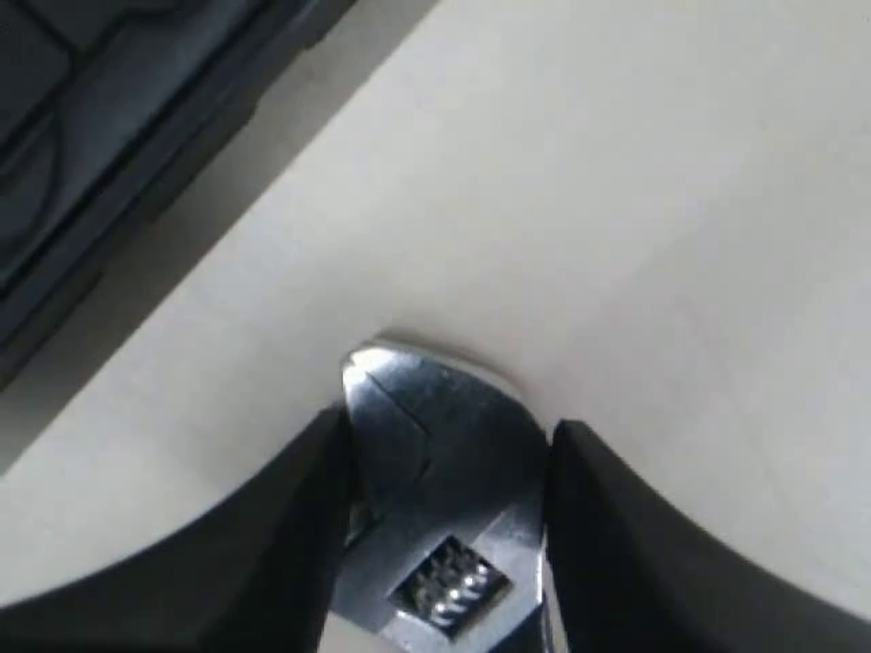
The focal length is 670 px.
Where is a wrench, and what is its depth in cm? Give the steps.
Location: (444, 457)
Endpoints: (355, 493), (542, 504)
Size in the image = sqrt((542 - 355)**2 + (504 - 493)**2) = 187 px
Physical size ~ 3.2 cm
Depth = focal length * physical size / size in the image = 670 * 3.2 / 187 = 11.5 cm
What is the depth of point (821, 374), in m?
0.12
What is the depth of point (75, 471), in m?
0.12
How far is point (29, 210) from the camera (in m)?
0.09
